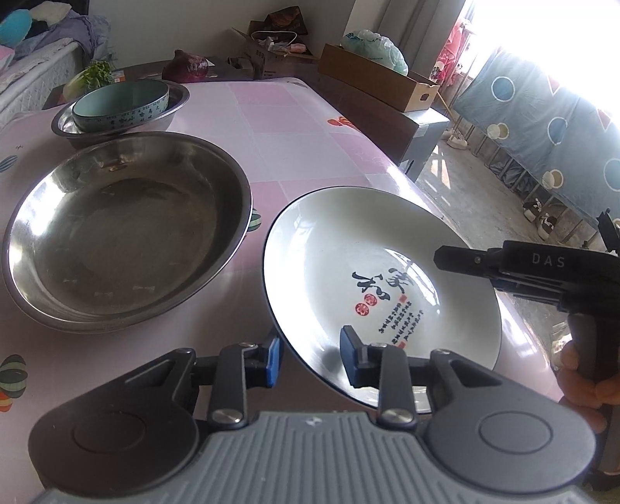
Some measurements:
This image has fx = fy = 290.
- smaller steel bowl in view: 1
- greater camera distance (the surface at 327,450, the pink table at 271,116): The pink table at 271,116
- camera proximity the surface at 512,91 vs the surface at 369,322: The surface at 369,322
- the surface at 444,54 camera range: 177 centimetres
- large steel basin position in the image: 128,233
